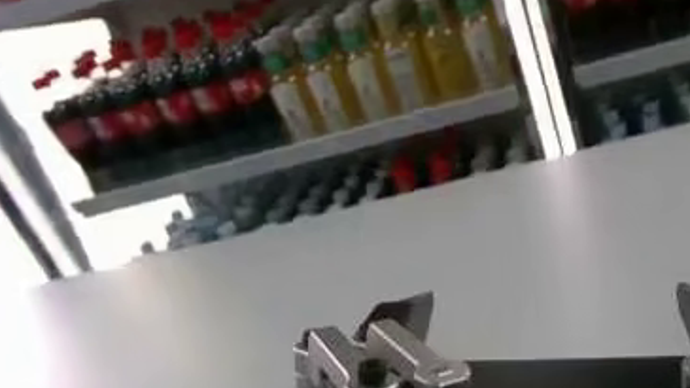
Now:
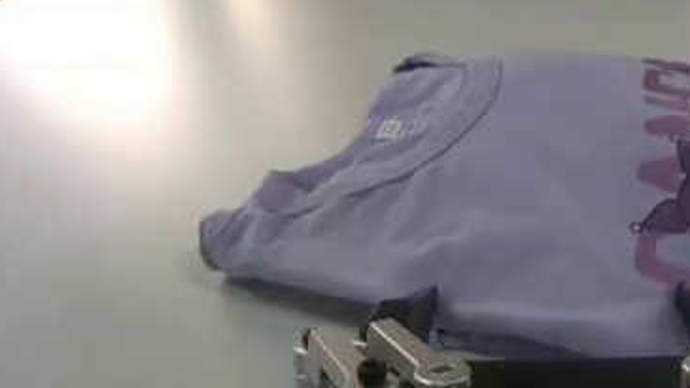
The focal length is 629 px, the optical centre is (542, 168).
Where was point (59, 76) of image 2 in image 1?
out of view
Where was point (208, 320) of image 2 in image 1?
out of view
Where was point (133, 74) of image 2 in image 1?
out of view
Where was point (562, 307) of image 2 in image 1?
out of view
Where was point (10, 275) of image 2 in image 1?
out of view
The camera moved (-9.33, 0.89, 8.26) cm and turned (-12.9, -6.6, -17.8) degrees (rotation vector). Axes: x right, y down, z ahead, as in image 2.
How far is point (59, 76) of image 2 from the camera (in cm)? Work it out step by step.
Match in image 1: out of view, so can't triangulate
Depth ≈ 43.1 cm
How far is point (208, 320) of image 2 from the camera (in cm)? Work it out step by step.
Match in image 1: out of view, so can't triangulate
Depth ≈ 24.0 cm
